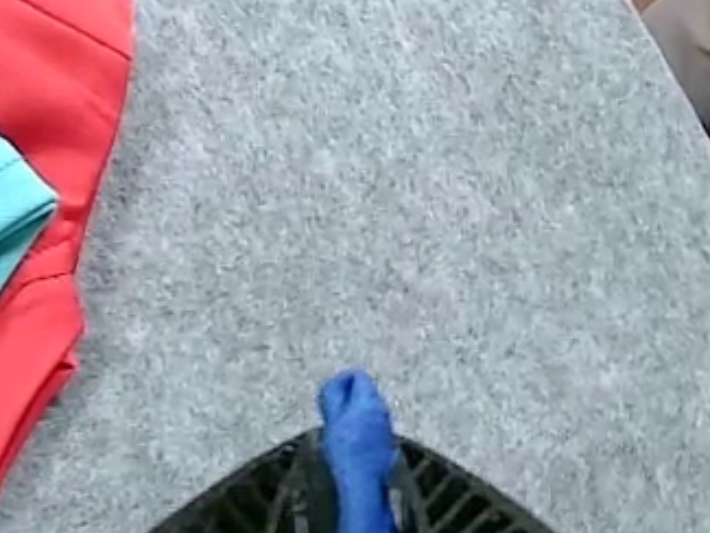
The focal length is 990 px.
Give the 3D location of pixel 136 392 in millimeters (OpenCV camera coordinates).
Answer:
(-51, 29, 234)

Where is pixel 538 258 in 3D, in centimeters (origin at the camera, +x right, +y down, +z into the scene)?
(5.3, -0.2, 28.7)

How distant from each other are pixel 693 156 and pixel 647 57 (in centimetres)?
3.5

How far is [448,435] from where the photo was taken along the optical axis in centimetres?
26.6

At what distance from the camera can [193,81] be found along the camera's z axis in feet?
0.833

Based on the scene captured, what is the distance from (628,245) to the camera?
0.302 metres

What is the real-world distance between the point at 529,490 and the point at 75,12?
0.169 m

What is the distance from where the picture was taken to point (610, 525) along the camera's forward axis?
0.933 ft

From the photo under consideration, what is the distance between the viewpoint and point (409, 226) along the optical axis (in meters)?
0.271

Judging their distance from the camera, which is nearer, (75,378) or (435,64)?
(75,378)

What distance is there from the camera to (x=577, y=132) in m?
0.301

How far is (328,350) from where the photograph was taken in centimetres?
25.5

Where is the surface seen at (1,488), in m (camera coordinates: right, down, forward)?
(-0.077, 0.048, 0.218)

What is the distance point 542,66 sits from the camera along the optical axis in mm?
300

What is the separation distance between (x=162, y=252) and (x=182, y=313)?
16 mm

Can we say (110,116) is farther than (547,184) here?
No

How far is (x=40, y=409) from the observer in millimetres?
214

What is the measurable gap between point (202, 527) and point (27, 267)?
11.0cm

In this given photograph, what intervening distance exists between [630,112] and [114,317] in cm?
17.2

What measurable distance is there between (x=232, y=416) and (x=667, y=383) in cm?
13.9

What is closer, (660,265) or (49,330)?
(49,330)
